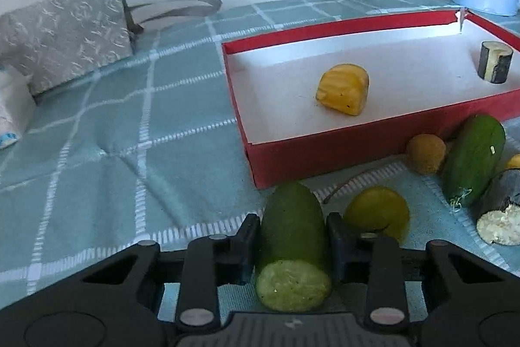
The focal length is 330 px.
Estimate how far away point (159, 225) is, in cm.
18.2
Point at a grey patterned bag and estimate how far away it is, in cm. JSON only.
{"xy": [61, 38], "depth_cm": 35.7}
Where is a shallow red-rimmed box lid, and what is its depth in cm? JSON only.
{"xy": [287, 143], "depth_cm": 18.4}
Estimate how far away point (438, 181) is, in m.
0.190
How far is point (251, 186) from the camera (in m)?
0.205
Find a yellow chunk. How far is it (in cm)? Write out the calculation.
Location: (342, 89)
Edges: (320, 79), (366, 94)
Size in pixels = √((366 - 320)² + (94 - 79)²) = 48 px
Physical size ≈ 3.9 cm
Depth = focal length · physical size / size in pixels = 330 · 3.9 / 48 = 26.8 cm
